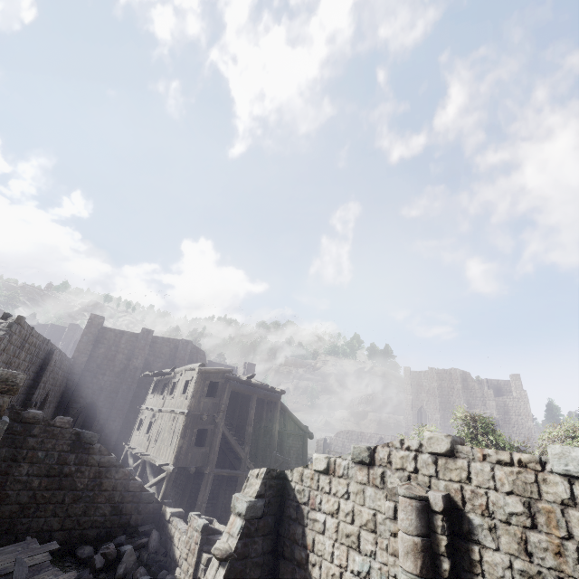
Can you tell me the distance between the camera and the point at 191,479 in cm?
1834

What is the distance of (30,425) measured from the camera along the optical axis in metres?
12.6

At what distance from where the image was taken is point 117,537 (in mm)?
12992

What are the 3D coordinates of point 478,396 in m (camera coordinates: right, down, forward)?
(35.69, 20.29, 54.78)

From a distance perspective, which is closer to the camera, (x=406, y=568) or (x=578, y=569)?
(x=578, y=569)

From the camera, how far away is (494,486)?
5.70m

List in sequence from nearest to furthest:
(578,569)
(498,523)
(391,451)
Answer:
1. (578,569)
2. (498,523)
3. (391,451)

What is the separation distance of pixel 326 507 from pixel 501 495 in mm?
4536

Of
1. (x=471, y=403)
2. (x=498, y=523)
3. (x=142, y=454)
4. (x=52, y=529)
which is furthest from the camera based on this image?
(x=471, y=403)

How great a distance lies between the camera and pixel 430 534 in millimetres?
5902

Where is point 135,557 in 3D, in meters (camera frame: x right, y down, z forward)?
(-6.40, 11.13, 12.01)

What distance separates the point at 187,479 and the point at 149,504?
3.87 metres

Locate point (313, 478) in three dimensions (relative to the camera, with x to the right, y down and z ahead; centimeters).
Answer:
(73, 574, 881)

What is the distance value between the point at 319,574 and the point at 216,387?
514 inches

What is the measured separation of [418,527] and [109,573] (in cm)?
1300

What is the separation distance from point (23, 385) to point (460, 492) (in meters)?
22.0

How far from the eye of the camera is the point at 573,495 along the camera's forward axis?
4914mm

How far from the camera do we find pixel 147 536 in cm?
1366

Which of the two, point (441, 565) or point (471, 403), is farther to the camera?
point (471, 403)

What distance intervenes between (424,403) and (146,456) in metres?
55.6

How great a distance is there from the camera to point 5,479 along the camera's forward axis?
11.7 metres

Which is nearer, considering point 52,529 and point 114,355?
point 52,529

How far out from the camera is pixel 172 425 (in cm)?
1809
